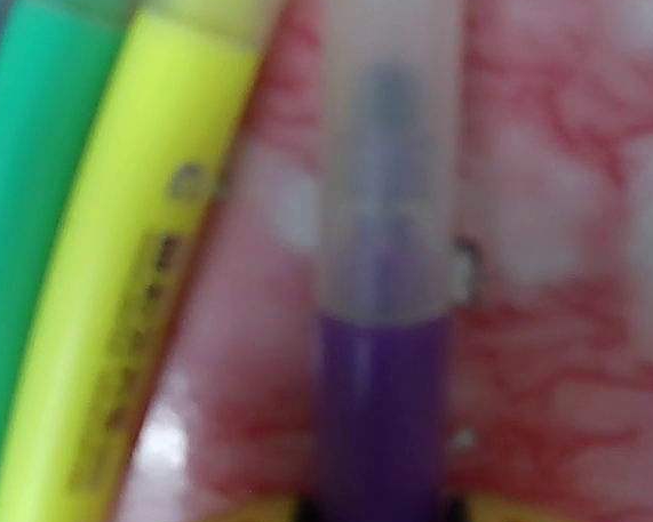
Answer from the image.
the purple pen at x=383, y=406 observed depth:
3 inches
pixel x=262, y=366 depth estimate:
4 inches
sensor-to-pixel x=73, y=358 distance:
3 inches
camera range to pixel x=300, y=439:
4 inches
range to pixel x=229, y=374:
4 inches
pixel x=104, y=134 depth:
3 inches
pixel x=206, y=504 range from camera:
4 inches
